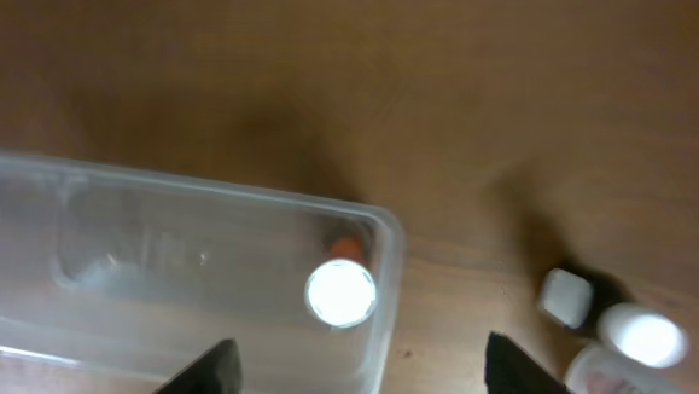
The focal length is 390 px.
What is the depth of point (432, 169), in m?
0.334
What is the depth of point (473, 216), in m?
0.335
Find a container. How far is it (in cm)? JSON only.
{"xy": [135, 265], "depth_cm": 35.6}
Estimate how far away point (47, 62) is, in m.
0.349
